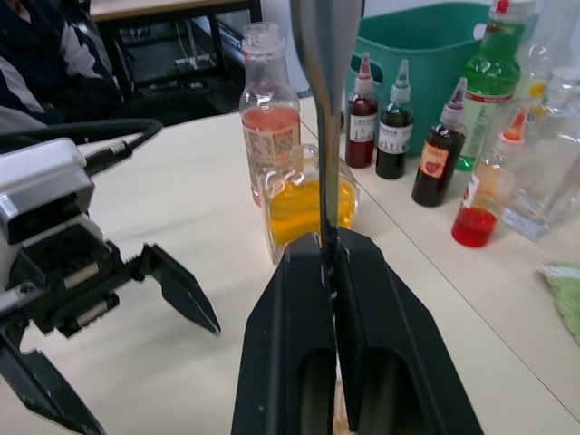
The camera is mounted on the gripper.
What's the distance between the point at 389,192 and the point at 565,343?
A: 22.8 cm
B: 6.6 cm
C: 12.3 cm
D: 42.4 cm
A

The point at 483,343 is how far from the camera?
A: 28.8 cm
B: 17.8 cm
A

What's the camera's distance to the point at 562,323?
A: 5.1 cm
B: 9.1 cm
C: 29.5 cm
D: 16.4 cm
C

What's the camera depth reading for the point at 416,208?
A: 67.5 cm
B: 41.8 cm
B

